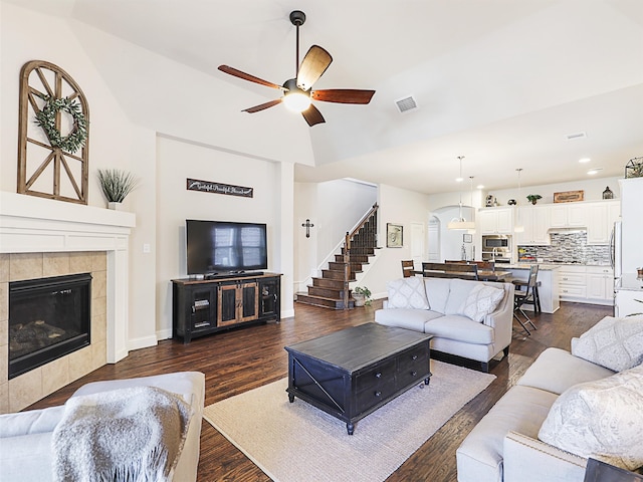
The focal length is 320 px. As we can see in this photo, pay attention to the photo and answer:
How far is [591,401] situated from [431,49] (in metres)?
3.60

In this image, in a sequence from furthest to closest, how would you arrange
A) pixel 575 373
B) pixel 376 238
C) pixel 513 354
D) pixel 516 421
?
pixel 376 238, pixel 513 354, pixel 575 373, pixel 516 421

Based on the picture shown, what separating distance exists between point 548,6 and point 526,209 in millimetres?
6359

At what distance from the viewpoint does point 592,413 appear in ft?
3.57

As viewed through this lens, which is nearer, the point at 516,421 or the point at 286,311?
the point at 516,421

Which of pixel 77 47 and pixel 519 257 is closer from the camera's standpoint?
pixel 77 47

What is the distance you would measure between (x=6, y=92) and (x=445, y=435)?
428cm

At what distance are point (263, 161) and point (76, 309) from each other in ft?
11.4

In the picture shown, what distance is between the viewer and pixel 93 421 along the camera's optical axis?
966mm

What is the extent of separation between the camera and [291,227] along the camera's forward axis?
579 cm

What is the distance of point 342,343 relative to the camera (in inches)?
109

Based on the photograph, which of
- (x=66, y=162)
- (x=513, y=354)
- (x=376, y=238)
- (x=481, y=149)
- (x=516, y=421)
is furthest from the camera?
(x=376, y=238)

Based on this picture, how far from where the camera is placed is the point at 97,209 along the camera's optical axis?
10.8ft

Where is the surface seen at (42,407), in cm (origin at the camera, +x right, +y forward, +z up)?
(-224, 260, -134)

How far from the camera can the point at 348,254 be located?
23.3ft

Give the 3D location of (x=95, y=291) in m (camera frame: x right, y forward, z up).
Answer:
(-2.43, 3.49, -0.55)

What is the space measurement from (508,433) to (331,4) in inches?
135

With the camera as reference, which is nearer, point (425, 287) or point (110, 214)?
point (110, 214)

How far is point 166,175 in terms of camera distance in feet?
14.8

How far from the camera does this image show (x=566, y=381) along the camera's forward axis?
1992 millimetres

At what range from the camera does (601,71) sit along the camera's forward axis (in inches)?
125

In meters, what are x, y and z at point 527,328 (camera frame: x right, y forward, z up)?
(3.18, 4.98, -1.36)

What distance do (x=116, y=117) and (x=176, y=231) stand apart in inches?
62.4
